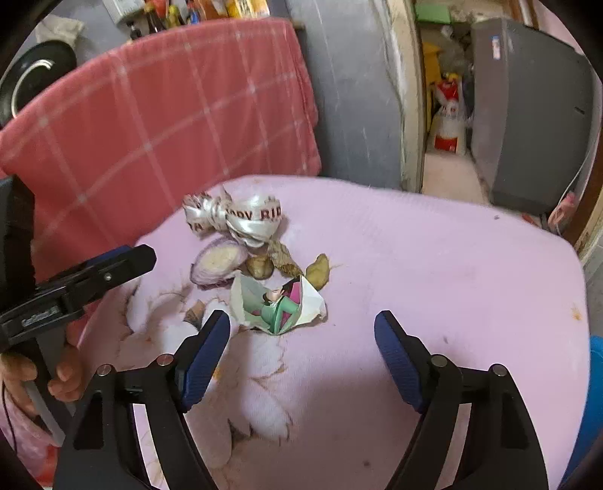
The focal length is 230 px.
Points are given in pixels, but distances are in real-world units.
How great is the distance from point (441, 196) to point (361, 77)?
71.1 cm

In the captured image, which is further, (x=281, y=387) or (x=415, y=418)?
(x=281, y=387)

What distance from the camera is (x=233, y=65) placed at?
266 millimetres

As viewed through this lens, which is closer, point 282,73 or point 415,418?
point 415,418

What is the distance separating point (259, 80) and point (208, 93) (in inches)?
4.50

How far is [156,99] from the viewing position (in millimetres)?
198

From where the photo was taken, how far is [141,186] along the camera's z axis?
0.774ft

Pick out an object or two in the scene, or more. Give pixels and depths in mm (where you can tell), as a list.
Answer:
- grey cabinet (528, 113)
- blue bin (594, 396)
- pink flowered cloth (433, 271): 130 mm
- red checked cloth (162, 109): 212 mm
- crumpled picture wrapper (279, 303): 146 mm

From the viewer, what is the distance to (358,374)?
0.10 meters

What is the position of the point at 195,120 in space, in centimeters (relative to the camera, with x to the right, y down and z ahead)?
(-14.4, -18.1, 26.1)

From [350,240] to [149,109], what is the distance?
274 mm

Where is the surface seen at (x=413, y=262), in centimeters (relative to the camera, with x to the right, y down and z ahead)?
(7.5, 0.7, 14.0)

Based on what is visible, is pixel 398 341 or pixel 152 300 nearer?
pixel 398 341

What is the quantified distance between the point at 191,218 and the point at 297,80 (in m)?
0.41

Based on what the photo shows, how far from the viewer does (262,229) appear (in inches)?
7.01

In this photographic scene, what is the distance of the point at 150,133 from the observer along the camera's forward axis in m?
0.21

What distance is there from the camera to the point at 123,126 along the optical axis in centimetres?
17.8

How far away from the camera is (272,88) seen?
353mm
